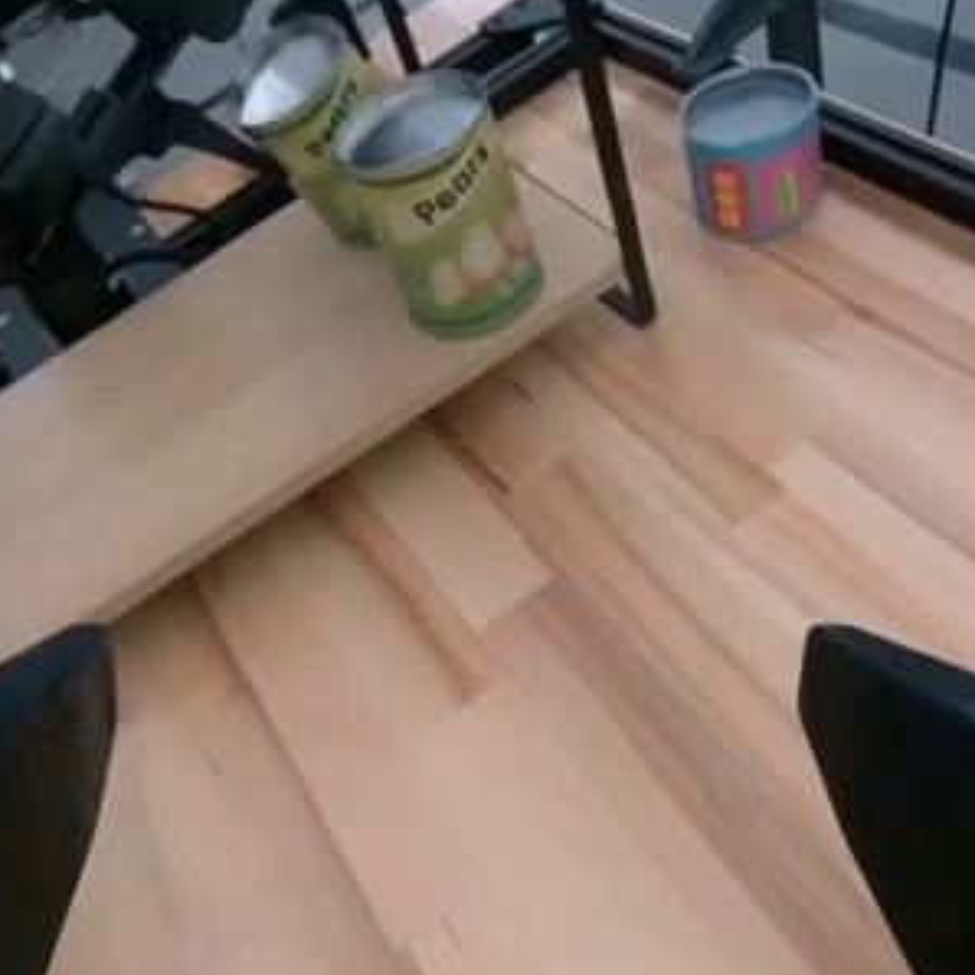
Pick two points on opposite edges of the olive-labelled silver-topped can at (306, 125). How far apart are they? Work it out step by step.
Actual span ~ 8.4 cm
Edges: (305, 197), (308, 13)
Span in the image = sqrt((308 - 305)**2 + (197 - 13)**2) = 184 px
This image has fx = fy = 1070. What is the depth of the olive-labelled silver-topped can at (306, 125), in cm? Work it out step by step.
Depth = focal length * actual span / span in the image = 1070 * 8.4 / 184 = 48.8 cm
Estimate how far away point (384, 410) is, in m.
0.49
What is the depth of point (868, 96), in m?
1.84
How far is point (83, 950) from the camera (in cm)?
42.4
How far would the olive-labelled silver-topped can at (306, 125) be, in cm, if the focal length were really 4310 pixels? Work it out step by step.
Depth = focal length * actual span / span in the image = 4310 * 8.4 / 184 = 196.8 cm
